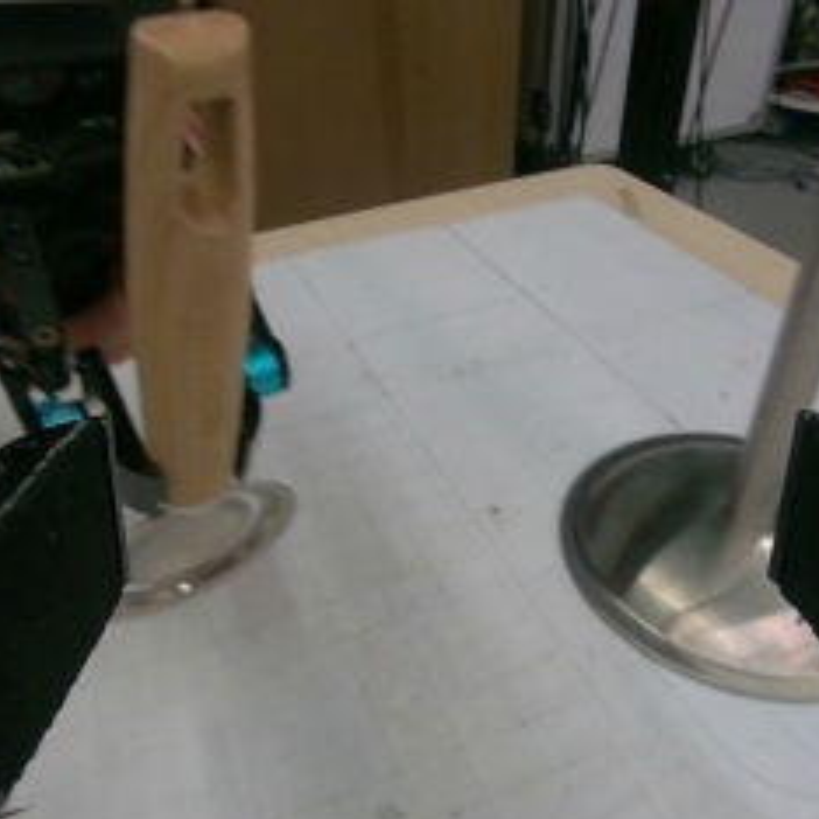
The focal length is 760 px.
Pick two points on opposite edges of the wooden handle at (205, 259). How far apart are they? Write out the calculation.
True span ≈ 2.1 cm
Edges: (127, 259), (250, 259)
Span in pixels = 250 − 127 = 123 px
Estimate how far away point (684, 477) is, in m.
0.351
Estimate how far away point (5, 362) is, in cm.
19.2
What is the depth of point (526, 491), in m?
0.360
